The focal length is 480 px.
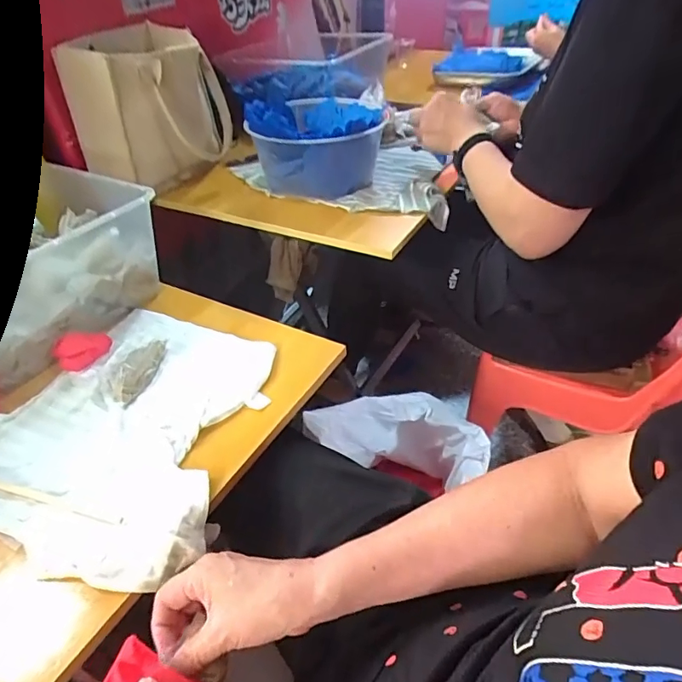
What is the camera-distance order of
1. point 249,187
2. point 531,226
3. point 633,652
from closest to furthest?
point 633,652
point 531,226
point 249,187

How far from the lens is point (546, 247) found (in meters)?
0.61

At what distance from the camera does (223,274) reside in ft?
3.41

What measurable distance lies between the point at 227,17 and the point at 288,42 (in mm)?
198

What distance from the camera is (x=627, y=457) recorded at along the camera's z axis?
296mm

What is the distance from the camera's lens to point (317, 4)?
4.244ft

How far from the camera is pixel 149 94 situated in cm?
73.5

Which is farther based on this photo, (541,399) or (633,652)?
(541,399)

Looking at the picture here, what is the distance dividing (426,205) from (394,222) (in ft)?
0.17

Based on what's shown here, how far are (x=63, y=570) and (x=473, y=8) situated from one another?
2376 millimetres

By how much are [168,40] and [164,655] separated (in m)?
0.90

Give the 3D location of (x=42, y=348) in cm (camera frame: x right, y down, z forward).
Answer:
(-35.5, 1.0, 56.2)

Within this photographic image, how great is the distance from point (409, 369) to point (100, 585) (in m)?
1.00

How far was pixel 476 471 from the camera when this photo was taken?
29.00 inches

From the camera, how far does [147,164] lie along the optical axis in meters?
0.81

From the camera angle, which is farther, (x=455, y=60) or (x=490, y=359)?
(x=455, y=60)

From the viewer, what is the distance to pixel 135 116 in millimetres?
755

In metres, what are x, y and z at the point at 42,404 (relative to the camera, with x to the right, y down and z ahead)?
(-0.330, 0.072, 0.520)

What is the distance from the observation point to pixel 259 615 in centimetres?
31.1

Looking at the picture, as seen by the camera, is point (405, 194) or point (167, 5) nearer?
point (405, 194)

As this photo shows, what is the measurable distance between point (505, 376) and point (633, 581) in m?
0.61

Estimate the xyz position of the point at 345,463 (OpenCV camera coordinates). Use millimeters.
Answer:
(4, 131, 504)

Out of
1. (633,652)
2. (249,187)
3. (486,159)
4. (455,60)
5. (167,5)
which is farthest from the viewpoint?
(455,60)
